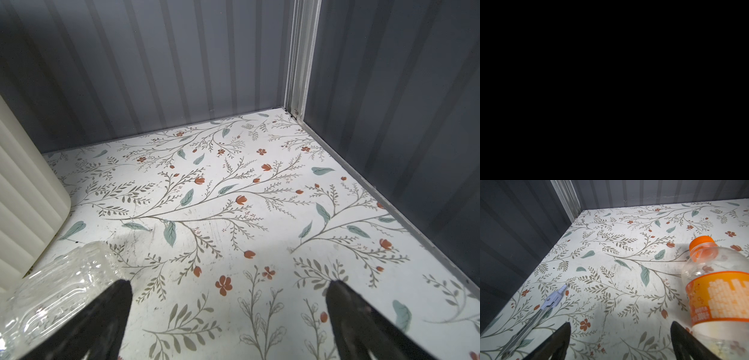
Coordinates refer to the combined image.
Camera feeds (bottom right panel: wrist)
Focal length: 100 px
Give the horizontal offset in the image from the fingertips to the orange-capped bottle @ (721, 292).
Roughly 89 millimetres to the right.
